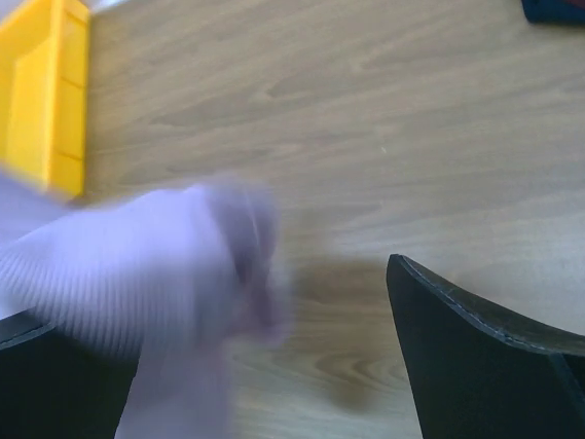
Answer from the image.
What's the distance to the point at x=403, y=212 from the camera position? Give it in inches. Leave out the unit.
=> 13.6
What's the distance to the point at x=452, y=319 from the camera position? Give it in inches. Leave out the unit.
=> 3.7
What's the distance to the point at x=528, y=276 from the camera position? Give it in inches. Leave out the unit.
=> 11.5
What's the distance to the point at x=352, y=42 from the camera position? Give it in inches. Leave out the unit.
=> 16.0
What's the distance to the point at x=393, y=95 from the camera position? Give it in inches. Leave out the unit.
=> 14.6
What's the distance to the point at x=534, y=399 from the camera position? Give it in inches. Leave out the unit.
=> 2.5
